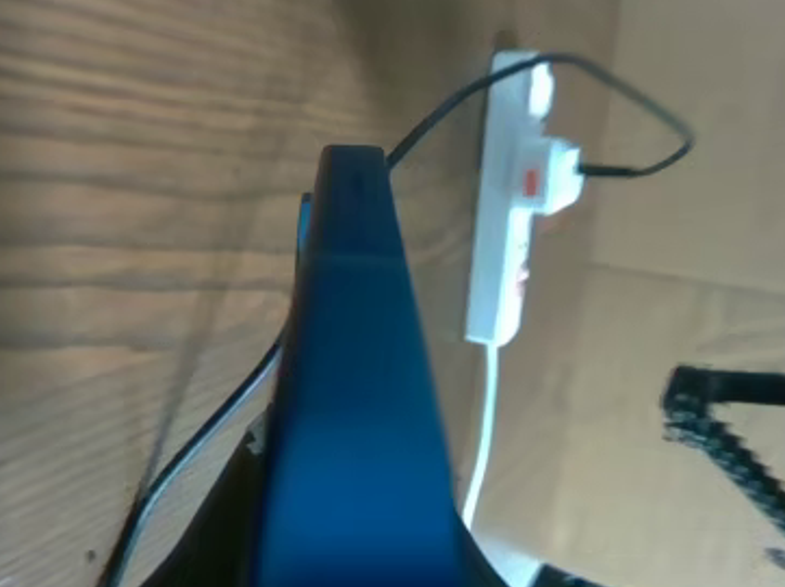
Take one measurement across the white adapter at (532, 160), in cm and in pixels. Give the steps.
True size: about 19.9 cm
Endpoints: (515, 334), (542, 63)
Apparent size = sqrt((542 - 515)^2 + (334 - 63)^2) = 272 px
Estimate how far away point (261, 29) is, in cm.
26.3
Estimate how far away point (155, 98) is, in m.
0.222
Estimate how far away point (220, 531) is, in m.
0.066
